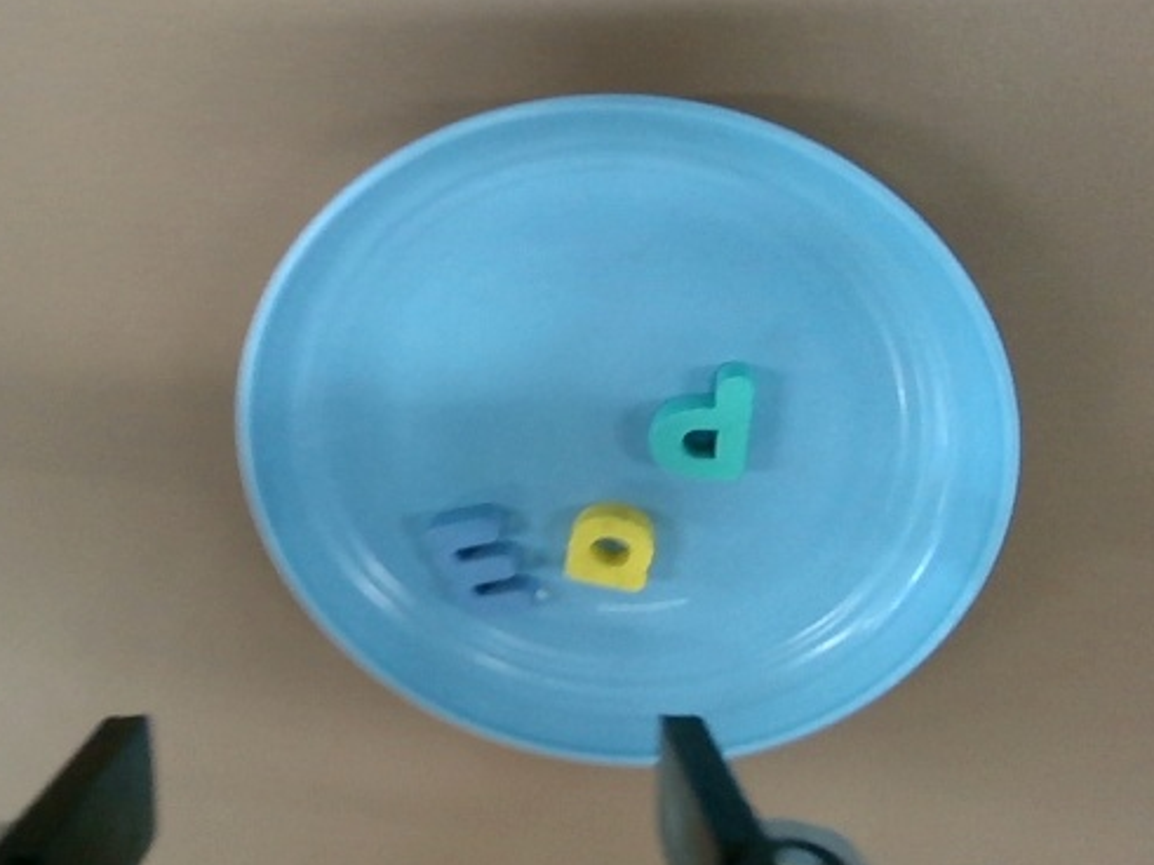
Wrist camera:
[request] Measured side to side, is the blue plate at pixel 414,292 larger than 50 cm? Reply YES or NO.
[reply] NO
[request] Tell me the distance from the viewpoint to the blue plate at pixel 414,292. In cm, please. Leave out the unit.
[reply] 23.8
